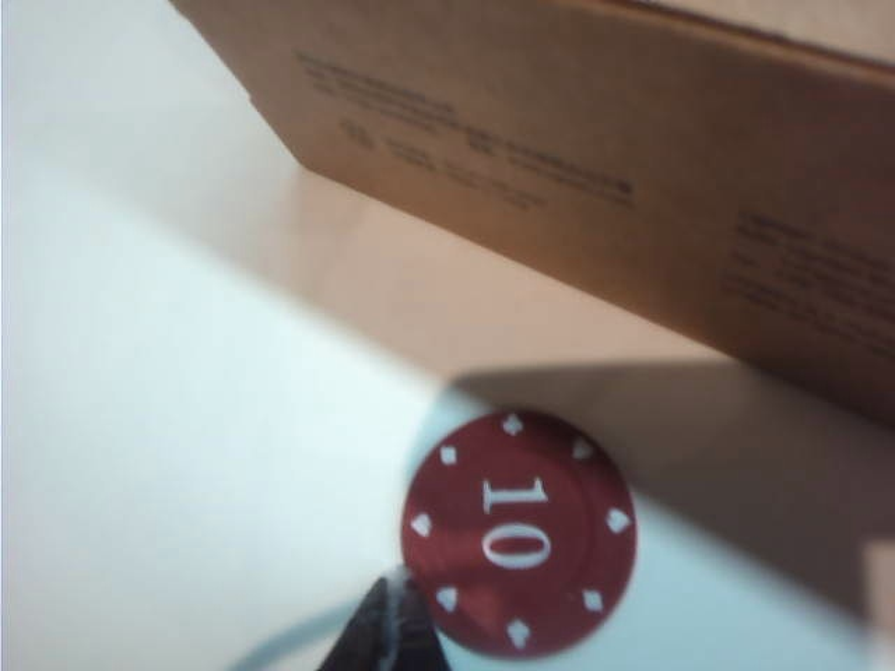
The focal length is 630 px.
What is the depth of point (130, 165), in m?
0.158
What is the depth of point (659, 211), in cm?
7.7
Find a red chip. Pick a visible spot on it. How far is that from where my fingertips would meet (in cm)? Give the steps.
Where the fingertips would meet: at (396, 581), depth ≈ 9.6 cm
Red chip: at (520, 530), depth ≈ 10.3 cm
Forward = object depth - fingertip depth = 10.3 - 9.6 = 0.7 cm
Right of the fingertips ≈ 1.9 cm
Down from the fingertips ≈ -0.5 cm
Distance = sqrt(forward^2 + right^2 + down^2) = sqrt(0.7^2 + 1.9^2 + (-0.5)^2) = 2.1 cm
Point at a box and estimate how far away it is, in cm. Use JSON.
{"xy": [688, 164], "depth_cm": 6.5}
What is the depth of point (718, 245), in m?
0.076
